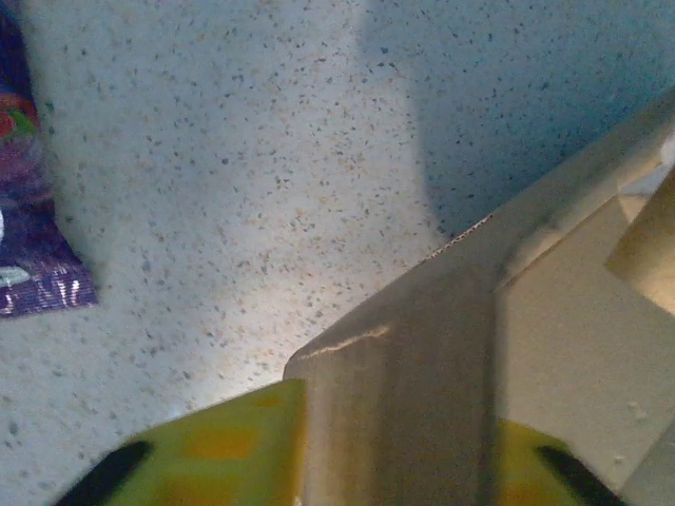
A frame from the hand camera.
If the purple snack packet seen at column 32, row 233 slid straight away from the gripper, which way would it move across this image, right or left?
left
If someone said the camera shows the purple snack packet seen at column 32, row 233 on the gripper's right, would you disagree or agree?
disagree
